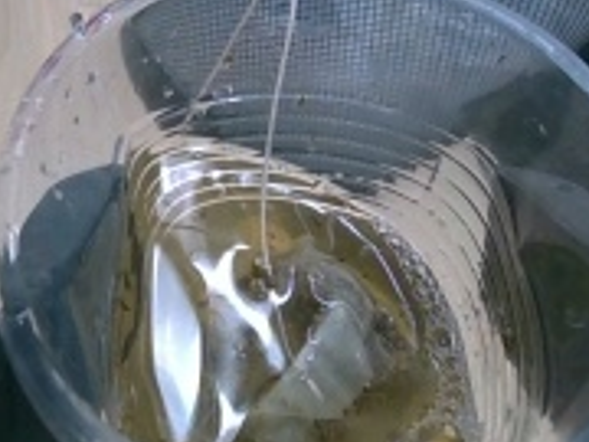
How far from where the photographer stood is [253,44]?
0.414 feet

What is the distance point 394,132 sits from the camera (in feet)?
0.457

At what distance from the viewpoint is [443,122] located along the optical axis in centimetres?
13.0

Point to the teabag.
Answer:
(276,342)

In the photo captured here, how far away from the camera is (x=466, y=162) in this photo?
0.129 metres

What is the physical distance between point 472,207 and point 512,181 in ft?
0.044

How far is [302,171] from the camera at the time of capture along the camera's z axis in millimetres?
149

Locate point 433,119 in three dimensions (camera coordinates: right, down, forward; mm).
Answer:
(25, -19, 132)

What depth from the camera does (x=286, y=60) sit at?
0.131 m

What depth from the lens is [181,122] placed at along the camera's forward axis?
13.3cm

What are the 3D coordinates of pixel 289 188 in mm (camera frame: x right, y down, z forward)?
(-1, -7, 149)

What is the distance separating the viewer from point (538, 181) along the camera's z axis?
0.358 feet
